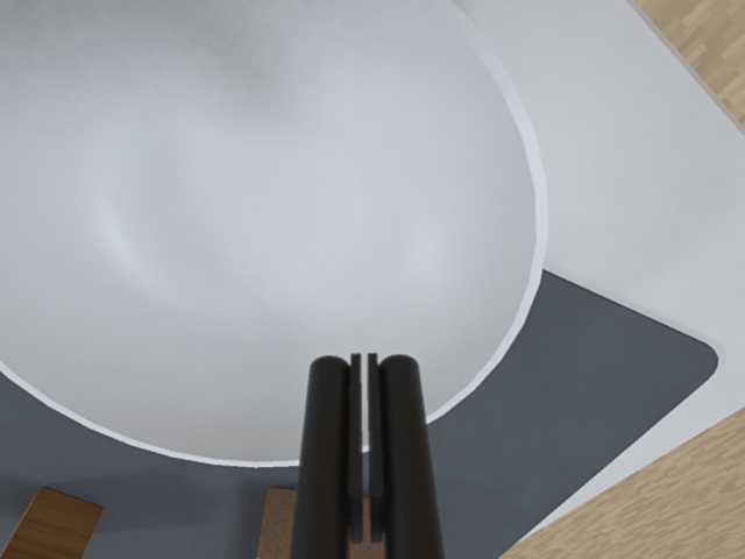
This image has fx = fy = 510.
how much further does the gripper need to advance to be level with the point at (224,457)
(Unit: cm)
4.5 cm forward.
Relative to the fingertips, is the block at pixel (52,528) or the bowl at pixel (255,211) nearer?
I'd say the bowl.
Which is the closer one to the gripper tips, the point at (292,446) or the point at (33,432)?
The point at (292,446), it's closer.
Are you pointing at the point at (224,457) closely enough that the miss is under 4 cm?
no
